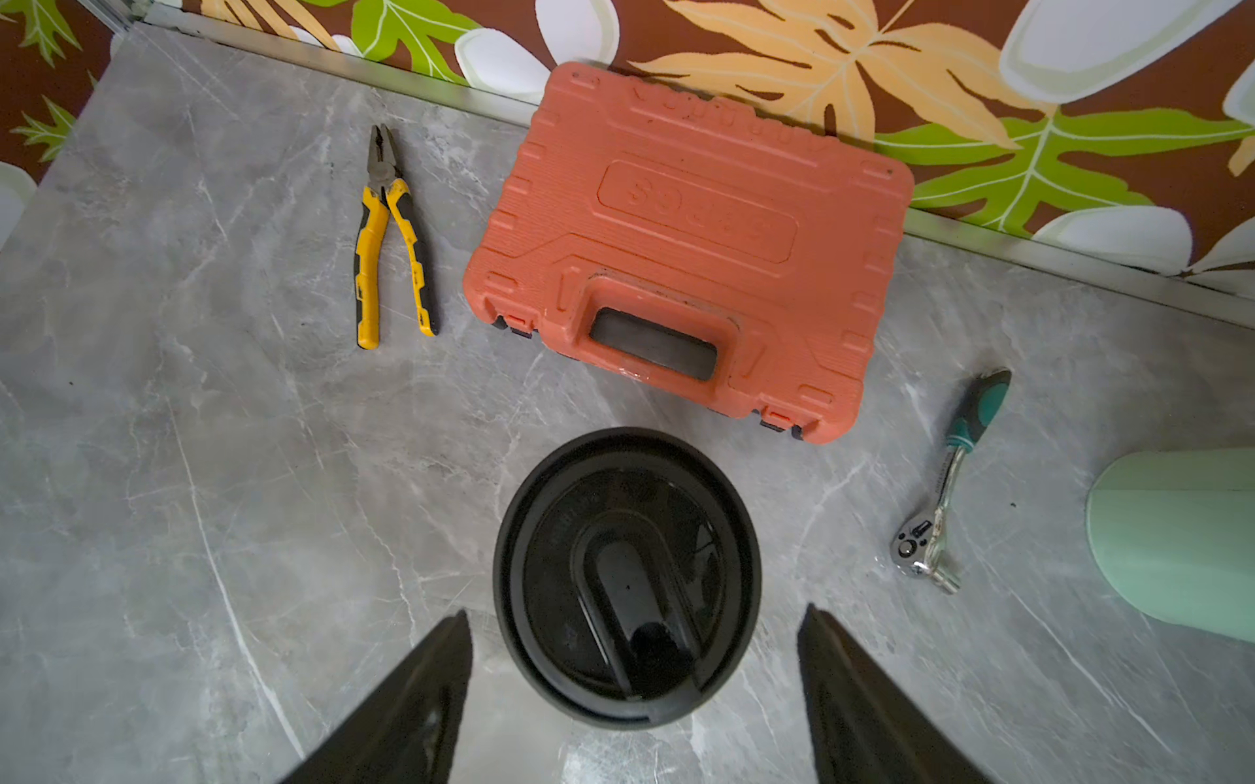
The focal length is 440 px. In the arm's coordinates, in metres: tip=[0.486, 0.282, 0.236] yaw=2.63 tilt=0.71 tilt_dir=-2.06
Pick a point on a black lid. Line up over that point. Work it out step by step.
Black lid: pixel (625, 570)
Where the gripper would land: (629, 605)
Error right in the image ≈ -0.001 m
Error up in the image ≈ 0.010 m
Image right, in the arm's axes = (cos(yaw), sin(yaw)) = (cos(2.63), sin(2.63)) = (-0.872, 0.490)
Image up, in the arm's axes = (-sin(yaw), cos(yaw)) = (-0.490, -0.872)
Move = error right × image right + error up × image up = -0.001 × (-0.872, 0.490) + 0.010 × (-0.490, -0.872) = (-0.004, -0.009) m
New position = tip + move = (0.486, 0.282) + (-0.004, -0.009) = (0.482, 0.273) m
Length of the move = √((-0.004)² + (-0.009)²) = 0.010 m
Lined up already (within 0.02 m)? 0.010 < 0.02, so yes
